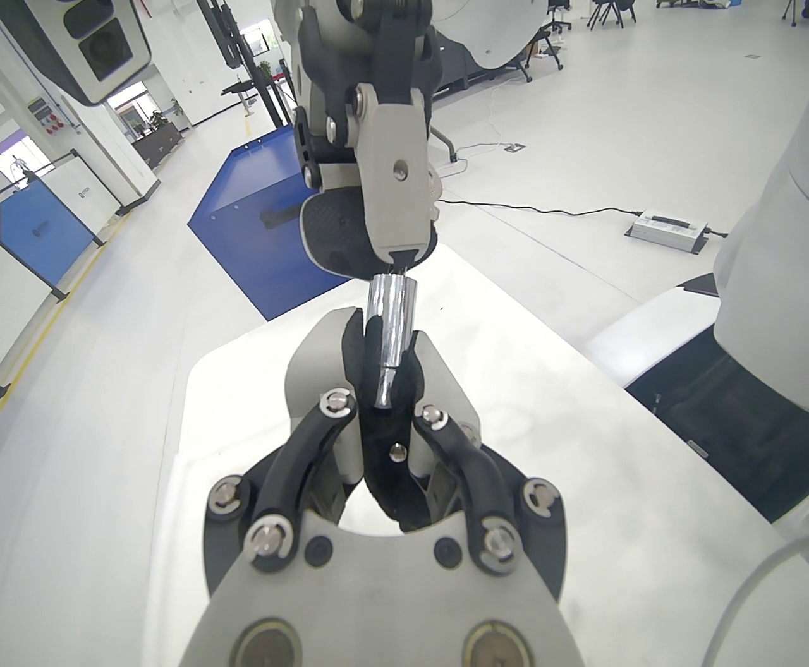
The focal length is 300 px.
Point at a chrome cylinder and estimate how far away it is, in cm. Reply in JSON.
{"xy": [392, 295], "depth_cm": 11.4}
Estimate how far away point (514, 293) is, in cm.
133.9
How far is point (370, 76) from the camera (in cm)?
9.1
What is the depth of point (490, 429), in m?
0.360
